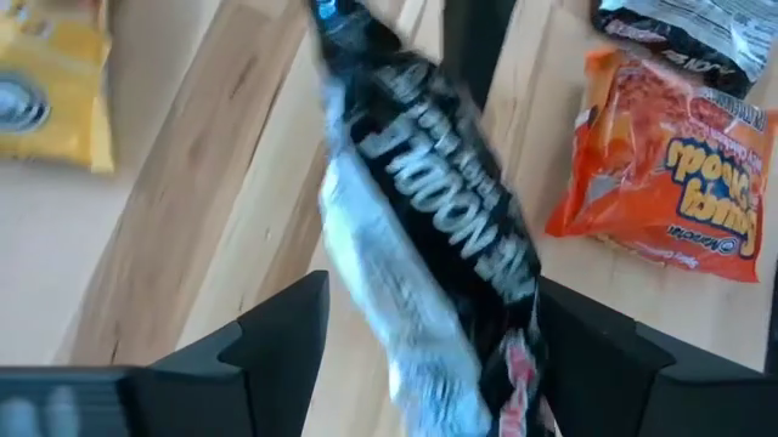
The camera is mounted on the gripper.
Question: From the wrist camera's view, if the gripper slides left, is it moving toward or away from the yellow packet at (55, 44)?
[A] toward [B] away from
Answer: [A] toward

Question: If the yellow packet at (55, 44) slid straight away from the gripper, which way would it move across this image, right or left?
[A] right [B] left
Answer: [B] left

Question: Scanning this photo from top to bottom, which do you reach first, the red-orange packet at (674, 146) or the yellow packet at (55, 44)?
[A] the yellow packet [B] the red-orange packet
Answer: [A] the yellow packet

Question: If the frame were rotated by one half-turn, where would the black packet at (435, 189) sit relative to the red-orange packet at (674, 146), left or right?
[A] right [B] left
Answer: [A] right

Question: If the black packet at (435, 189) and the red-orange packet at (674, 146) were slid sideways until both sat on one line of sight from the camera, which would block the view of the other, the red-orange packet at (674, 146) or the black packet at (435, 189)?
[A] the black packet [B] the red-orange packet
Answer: [A] the black packet

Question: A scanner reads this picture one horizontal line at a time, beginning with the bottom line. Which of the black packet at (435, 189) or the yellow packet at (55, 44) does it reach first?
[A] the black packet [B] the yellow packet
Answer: [A] the black packet

